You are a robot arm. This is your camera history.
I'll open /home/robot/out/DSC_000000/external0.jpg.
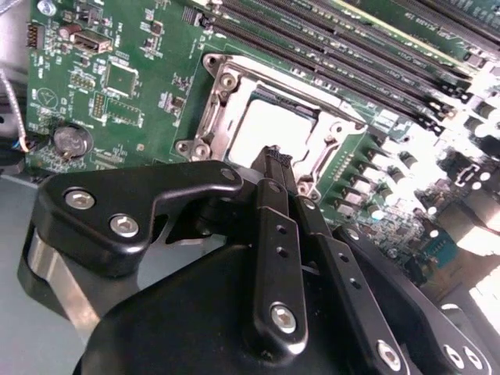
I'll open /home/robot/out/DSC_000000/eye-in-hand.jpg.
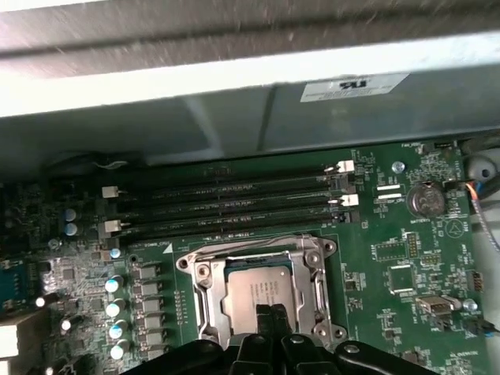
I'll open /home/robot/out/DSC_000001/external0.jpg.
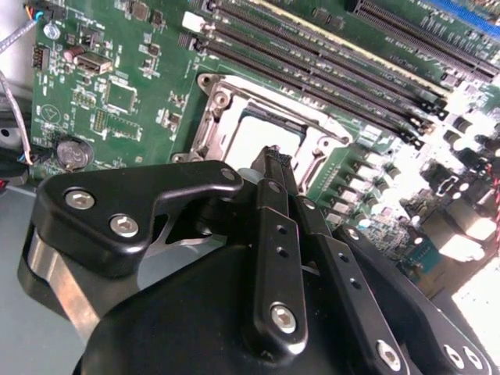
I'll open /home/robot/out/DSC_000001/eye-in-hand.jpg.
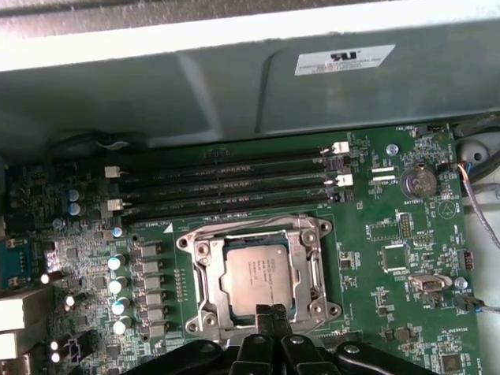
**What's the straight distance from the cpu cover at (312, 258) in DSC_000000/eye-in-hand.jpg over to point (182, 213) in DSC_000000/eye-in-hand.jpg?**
8.7 cm

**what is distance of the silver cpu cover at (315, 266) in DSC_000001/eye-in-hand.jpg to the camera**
20.0 cm

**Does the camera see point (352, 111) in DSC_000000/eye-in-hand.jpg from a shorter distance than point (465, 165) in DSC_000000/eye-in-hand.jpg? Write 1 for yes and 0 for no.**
1

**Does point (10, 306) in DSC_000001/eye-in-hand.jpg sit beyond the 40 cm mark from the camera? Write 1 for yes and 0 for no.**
0

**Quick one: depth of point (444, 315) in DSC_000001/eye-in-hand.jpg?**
20.7 cm

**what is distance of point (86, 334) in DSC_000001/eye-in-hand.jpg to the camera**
20.2 cm

